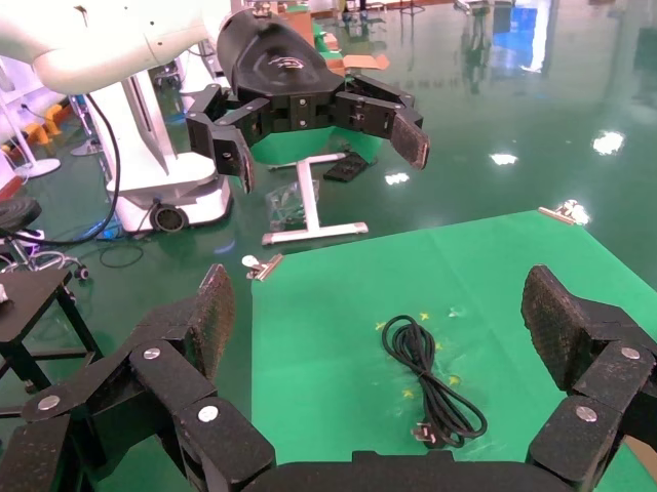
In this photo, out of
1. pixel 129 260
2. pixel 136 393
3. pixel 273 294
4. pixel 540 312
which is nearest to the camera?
pixel 136 393

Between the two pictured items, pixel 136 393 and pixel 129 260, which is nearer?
pixel 136 393

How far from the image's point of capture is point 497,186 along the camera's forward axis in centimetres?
221.0

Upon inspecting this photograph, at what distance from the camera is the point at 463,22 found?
4368 mm

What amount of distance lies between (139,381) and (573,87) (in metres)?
3.784

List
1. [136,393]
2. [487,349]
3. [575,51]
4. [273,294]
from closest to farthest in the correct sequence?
[136,393] → [487,349] → [273,294] → [575,51]

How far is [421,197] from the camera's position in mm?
2168

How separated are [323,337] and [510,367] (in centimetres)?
25.4

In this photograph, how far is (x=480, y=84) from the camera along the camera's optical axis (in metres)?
3.353

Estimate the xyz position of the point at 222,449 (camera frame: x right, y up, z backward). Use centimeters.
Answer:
(-1.7, -3.4, -7.4)

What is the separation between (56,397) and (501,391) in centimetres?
53.7

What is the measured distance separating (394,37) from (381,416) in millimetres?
4369

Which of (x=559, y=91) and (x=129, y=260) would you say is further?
(x=559, y=91)

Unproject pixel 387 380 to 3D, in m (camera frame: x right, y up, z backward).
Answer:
(0.075, -0.172, -0.566)

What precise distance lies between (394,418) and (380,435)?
2.8 centimetres

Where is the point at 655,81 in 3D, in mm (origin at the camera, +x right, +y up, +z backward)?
(2419, 1221, -3199)

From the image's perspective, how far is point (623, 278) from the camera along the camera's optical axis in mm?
671

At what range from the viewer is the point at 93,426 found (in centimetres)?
9.0

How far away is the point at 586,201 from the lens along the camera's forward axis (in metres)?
2.085

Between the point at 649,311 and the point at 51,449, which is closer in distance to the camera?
the point at 51,449

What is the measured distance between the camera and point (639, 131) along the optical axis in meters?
2.661

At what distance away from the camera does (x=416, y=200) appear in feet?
7.045

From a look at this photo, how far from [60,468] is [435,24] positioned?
4.961m
